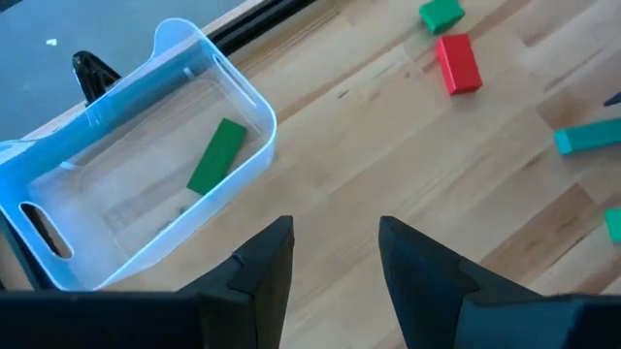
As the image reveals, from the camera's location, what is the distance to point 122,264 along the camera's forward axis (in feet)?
0.979

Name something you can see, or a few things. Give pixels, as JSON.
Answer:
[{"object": "clear bin", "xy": [254, 108]}]

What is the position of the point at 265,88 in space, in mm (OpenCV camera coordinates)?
(-50, -94, 331)

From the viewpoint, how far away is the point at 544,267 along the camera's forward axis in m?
0.299

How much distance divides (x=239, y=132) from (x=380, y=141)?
14.2cm

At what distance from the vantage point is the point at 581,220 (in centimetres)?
30.7

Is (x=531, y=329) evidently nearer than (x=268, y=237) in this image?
Yes

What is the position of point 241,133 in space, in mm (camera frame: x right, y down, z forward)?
(-69, -43, 305)

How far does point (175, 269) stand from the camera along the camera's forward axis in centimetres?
29.9

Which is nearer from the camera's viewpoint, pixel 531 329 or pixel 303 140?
pixel 531 329

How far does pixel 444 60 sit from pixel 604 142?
0.174 meters

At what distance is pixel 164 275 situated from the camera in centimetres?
29.8

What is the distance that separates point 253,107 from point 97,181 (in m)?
0.173

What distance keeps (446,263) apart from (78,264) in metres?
0.346

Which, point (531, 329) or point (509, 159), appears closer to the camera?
point (531, 329)

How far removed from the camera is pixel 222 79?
1.085 feet

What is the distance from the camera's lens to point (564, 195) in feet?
1.022

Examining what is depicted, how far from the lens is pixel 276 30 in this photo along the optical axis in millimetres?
343
